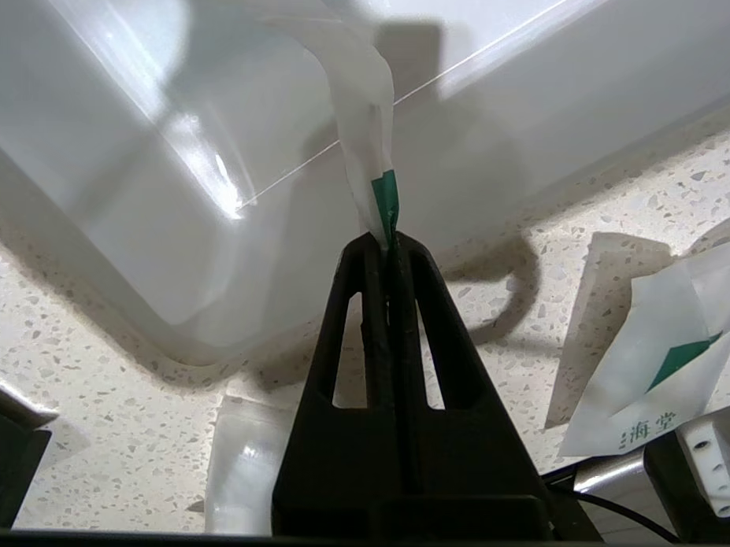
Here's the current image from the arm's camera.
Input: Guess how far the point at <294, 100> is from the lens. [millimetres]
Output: 263
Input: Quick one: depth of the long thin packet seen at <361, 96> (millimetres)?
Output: 130
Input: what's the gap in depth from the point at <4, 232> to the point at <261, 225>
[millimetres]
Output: 105
